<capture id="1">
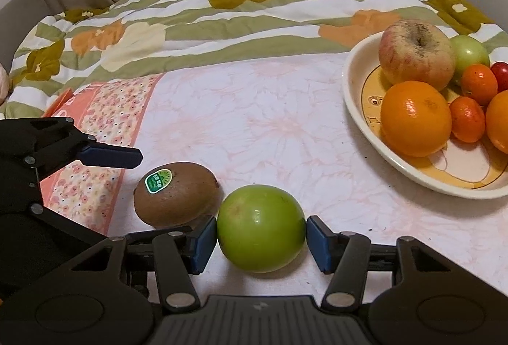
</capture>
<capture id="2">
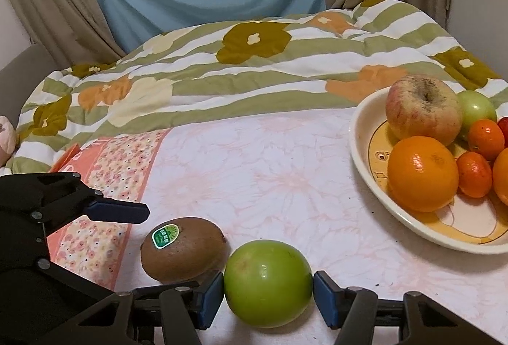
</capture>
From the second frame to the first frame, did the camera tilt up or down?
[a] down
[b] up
[a]
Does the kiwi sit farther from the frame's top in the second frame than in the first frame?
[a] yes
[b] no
[a]
